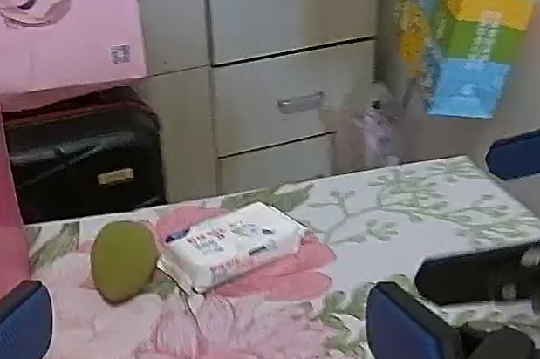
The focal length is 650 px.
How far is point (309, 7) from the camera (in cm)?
118.0
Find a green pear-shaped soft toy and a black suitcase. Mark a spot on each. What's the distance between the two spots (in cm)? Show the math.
Green pear-shaped soft toy: at (122, 261), depth ≈ 38.7 cm
Black suitcase: at (84, 160), depth ≈ 90.2 cm
Gap in the image plane ≈ 12.6 cm
Depth gap = 90.2 - 38.7 = 51.5 cm
Total distance = √(gap in the image plane² + depth gap²) = √(12.6² + 51.5²) = 53.0 cm
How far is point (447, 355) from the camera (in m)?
0.097
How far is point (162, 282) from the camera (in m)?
0.411
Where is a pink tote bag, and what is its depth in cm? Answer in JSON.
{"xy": [30, 4], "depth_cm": 90.4}
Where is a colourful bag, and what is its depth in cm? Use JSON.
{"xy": [467, 37], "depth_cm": 79.7}
